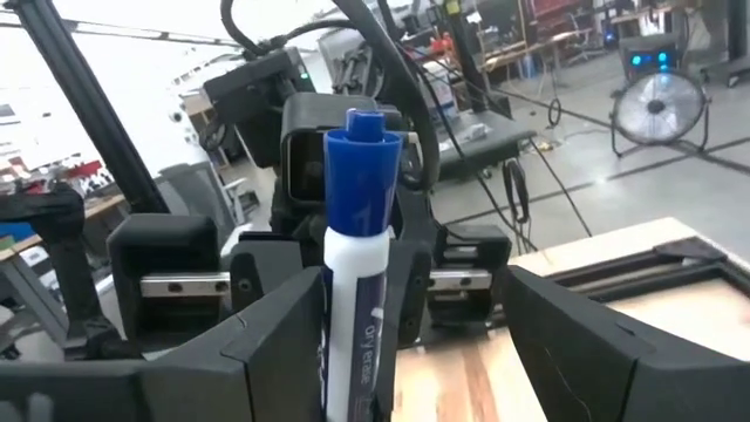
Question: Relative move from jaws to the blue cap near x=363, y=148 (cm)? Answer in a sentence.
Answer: Getting the fingertips onto the blue cap near x=363, y=148 requires moving 1.3 centimeters to the left, 3.9 centimeters up and 0.9 centimeters back.

